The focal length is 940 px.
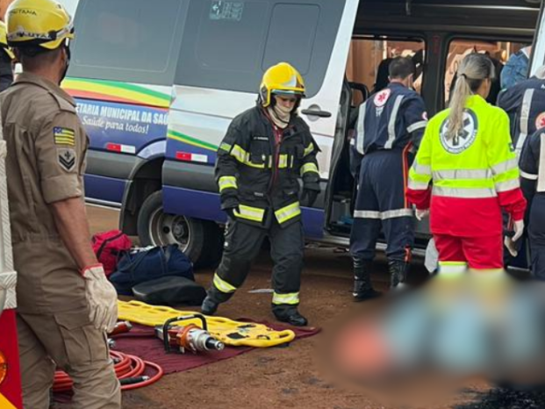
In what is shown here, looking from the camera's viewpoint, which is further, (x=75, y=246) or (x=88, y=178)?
(x=88, y=178)

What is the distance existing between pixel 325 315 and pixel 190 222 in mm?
1723

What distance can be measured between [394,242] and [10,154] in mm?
3904

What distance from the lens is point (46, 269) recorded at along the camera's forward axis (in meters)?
3.31

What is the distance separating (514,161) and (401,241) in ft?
4.96

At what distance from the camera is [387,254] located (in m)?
6.79

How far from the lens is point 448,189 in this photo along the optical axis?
554 cm

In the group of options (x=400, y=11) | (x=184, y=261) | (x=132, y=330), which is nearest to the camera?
(x=132, y=330)

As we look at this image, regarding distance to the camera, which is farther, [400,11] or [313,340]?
[400,11]

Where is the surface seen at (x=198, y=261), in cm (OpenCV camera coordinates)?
(-62, 49, 793)

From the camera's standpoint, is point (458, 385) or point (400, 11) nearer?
point (458, 385)

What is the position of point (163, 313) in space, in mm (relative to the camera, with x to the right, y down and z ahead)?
(-746, 751, 6452)

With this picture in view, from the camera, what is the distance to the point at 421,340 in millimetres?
5872

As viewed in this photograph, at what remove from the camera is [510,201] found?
540cm

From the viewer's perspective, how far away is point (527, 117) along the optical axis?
19.4 feet

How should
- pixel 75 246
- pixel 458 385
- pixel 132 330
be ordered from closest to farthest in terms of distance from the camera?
pixel 75 246, pixel 458 385, pixel 132 330

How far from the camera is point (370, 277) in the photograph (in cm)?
742

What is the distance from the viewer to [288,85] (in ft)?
20.1

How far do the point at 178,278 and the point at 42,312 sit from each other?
3.75 metres

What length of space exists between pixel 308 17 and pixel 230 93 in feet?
2.74

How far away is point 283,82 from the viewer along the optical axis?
6136 millimetres

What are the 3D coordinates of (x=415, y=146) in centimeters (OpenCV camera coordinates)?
(103, -42, 672)

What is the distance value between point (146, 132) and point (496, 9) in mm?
3292
